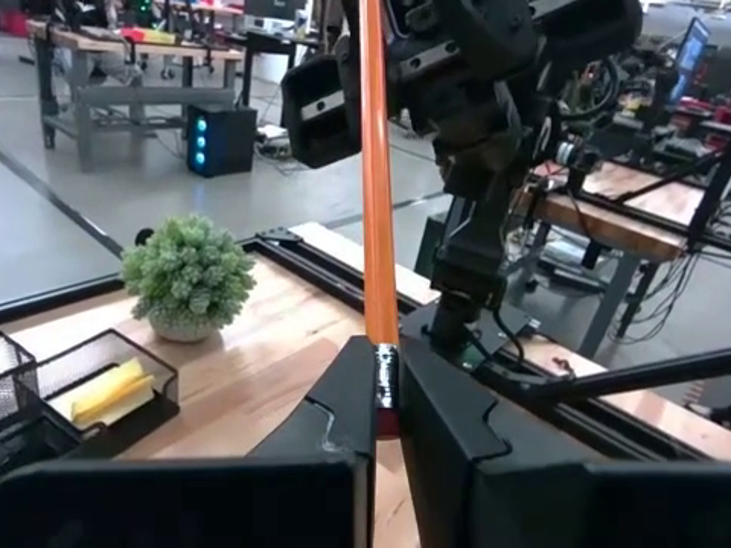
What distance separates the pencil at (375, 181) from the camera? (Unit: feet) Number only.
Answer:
0.4
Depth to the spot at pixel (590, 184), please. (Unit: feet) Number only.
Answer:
5.9
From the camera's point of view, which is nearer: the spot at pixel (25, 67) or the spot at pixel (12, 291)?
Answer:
spot at pixel (12, 291)
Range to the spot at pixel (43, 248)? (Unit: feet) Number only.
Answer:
8.2
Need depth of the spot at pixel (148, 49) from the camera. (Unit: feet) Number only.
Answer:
10.7
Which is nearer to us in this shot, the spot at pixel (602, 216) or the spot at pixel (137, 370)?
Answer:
spot at pixel (137, 370)
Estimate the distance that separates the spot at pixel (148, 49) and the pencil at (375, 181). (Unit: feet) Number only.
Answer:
12.3
